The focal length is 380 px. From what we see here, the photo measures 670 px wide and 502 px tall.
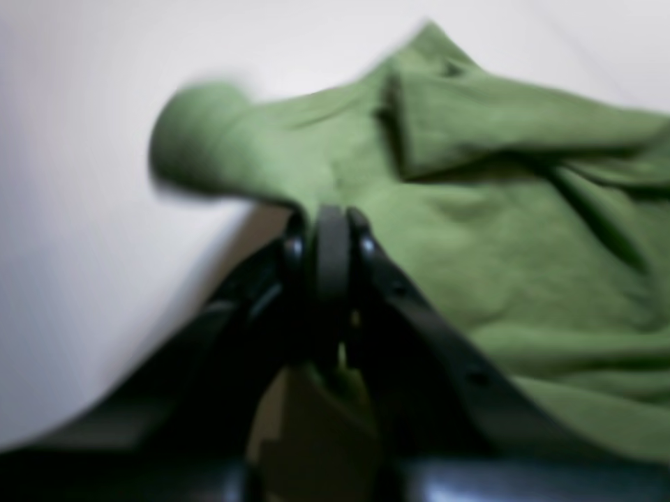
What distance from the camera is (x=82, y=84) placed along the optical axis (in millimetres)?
225

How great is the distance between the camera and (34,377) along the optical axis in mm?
179

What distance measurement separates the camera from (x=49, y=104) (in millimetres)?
217

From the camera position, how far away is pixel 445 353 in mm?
69

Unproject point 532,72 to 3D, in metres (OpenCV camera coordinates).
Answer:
(0.152, -0.138, 0.300)

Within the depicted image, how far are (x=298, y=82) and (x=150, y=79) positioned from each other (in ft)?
0.307

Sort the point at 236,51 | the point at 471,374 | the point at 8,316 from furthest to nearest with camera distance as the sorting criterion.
the point at 236,51 → the point at 8,316 → the point at 471,374

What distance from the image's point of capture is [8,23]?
8.93 inches

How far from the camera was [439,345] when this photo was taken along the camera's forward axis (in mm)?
70

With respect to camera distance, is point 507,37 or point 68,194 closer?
point 68,194

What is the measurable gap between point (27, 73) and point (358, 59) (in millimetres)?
210

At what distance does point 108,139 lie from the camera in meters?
0.218

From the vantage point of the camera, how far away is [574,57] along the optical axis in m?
0.314

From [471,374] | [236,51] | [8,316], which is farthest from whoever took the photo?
[236,51]

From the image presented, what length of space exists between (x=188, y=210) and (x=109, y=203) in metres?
0.043

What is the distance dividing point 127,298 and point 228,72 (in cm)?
15.5

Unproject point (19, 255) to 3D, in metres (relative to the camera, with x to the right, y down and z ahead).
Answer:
(-0.167, 0.002, 0.191)

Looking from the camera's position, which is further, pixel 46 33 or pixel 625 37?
pixel 625 37

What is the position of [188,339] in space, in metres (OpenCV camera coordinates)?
(-0.028, 0.016, 0.069)

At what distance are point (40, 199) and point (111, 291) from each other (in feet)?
0.218

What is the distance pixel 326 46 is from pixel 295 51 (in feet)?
0.077

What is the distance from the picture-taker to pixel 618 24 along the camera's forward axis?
1.109 ft

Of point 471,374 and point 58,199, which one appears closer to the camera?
point 471,374
